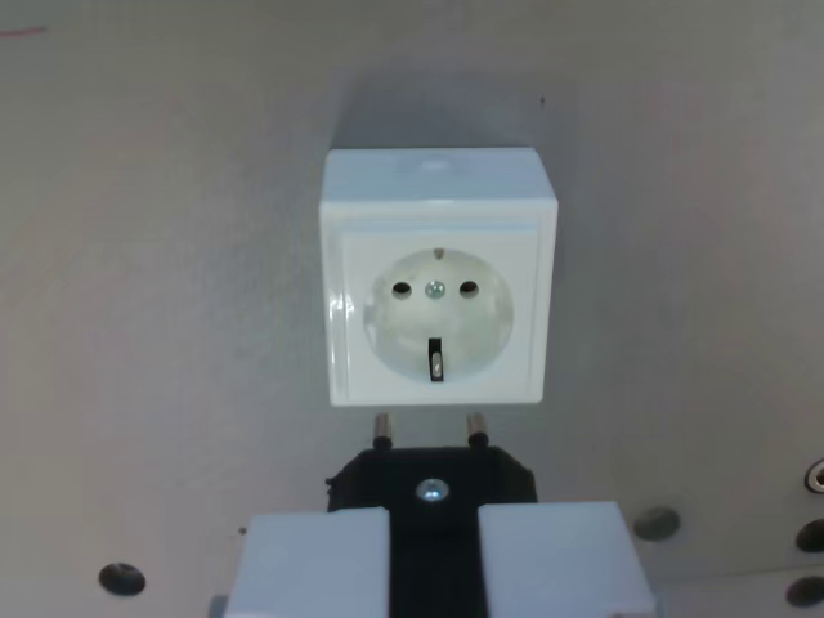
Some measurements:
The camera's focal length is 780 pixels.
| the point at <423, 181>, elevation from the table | 1.2 in |
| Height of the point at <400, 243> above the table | 2.0 in |
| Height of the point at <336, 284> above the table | 2.0 in |
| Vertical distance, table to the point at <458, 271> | 1.4 in |
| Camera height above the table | 9.2 in |
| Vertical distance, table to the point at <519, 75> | 0.0 in |
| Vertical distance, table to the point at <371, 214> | 1.9 in |
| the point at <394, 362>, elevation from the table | 1.9 in |
